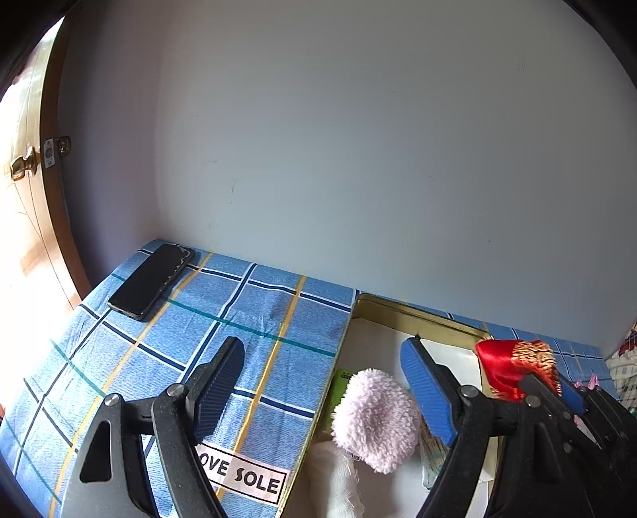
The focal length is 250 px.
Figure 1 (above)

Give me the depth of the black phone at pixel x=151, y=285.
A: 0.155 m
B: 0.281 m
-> B: 0.281 m
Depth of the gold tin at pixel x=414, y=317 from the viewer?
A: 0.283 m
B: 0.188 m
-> A: 0.283 m
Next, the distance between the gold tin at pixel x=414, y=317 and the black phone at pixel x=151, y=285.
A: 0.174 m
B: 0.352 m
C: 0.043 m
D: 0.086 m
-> B: 0.352 m
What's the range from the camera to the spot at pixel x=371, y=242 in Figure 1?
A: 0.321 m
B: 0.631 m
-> A: 0.321 m
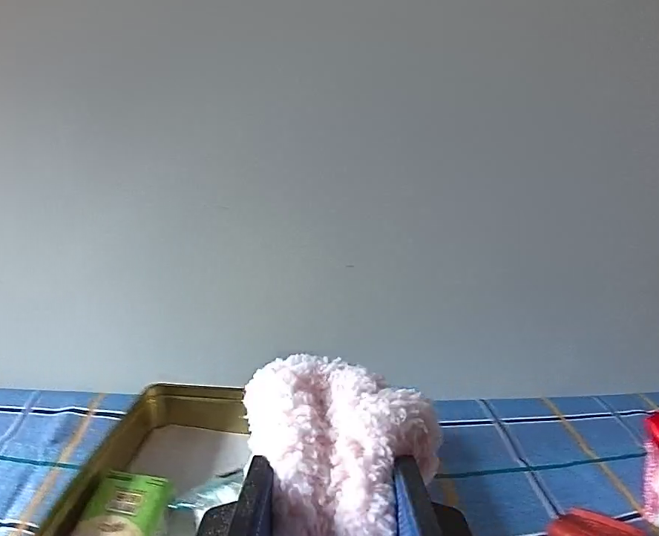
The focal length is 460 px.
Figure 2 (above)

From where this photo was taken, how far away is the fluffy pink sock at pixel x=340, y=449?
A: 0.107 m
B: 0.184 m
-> A: 0.107 m
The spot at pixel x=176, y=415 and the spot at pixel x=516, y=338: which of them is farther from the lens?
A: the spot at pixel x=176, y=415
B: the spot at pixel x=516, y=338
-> B: the spot at pixel x=516, y=338
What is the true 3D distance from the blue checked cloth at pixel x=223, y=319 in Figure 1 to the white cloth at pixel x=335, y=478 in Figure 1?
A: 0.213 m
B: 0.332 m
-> A: 0.213 m
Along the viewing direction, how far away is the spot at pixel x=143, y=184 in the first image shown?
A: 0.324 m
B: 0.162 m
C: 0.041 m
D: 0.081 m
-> A: 0.324 m
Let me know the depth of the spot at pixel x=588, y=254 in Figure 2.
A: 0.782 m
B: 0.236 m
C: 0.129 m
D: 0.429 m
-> D: 0.429 m
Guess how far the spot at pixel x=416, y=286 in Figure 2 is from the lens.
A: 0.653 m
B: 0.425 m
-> B: 0.425 m
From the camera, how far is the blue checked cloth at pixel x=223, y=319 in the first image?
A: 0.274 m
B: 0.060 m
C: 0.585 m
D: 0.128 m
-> A: 0.274 m
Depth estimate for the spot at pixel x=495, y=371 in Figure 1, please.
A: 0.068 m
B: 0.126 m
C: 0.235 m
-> B: 0.126 m
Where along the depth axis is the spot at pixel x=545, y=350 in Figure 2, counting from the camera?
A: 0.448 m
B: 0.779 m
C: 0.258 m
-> A: 0.448 m
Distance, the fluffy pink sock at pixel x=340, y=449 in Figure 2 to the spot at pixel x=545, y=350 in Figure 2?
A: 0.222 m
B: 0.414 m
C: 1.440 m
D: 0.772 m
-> B: 0.414 m
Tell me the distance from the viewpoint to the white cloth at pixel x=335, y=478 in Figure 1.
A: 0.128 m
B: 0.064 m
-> A: 0.128 m
